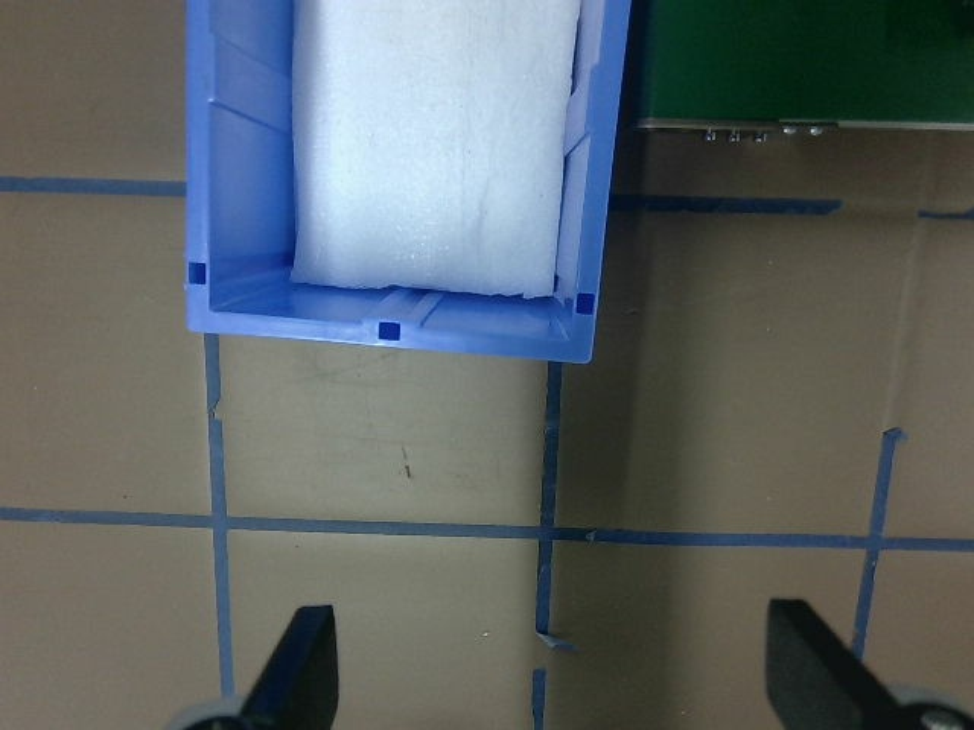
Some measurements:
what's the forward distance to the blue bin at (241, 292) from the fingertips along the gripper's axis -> 23.0 cm.
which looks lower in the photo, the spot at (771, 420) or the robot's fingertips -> The robot's fingertips.
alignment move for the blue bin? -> 14.9 cm to the left and 7.2 cm up.
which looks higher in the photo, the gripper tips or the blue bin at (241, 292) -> The blue bin at (241, 292).
